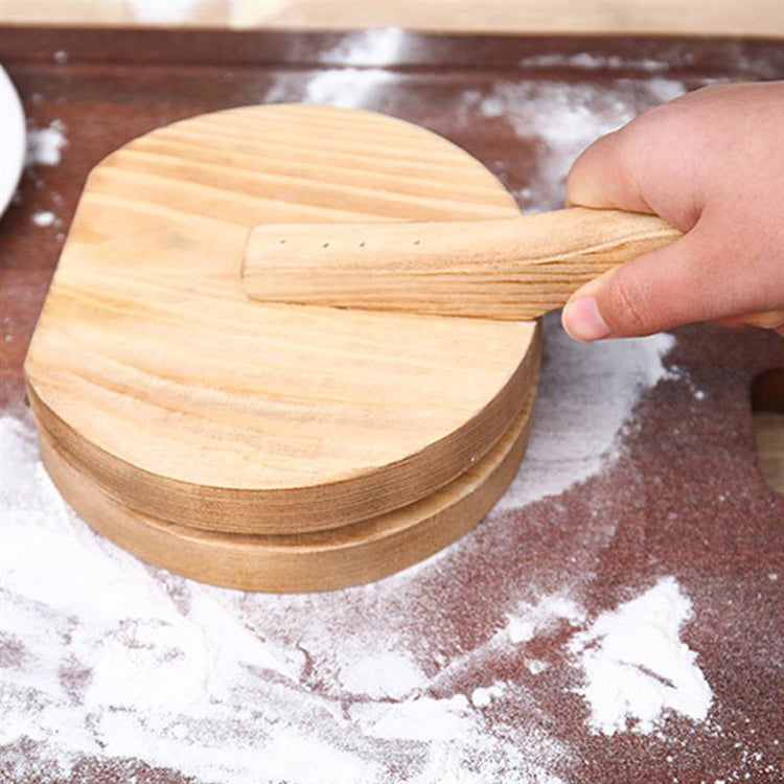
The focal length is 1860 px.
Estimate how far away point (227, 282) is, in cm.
50.4
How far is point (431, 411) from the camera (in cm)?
47.3
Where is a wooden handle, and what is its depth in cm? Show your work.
Position in the image: (446, 260)
Edges: (243, 273), (678, 235)
Apparent size = sqrt((678 - 243)**2 + (273 - 235)**2) = 437 px
True size ~ 11.5 cm
Distance = focal length * true size / apparent size = 1860 * 11.5 / 437 = 48.9 cm
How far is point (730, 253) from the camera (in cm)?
45.6
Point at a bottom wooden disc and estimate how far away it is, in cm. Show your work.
Position in the image: (301, 551)
Edges: (96, 530), (489, 509)
Apparent size = sqrt((489 - 96)**2 + (530 - 509)**2) = 394 px
True size ~ 10.3 cm
Distance = focal length * true size / apparent size = 1860 * 10.3 / 394 = 48.6 cm
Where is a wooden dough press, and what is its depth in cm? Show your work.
Position in the image: (276, 377)
Edges: (41, 315), (532, 393)
Apparent size = sqrt((532 - 41)**2 + (393 - 315)**2) = 497 px
True size ~ 13.0 cm
Distance = focal length * true size / apparent size = 1860 * 13.0 / 497 = 48.7 cm
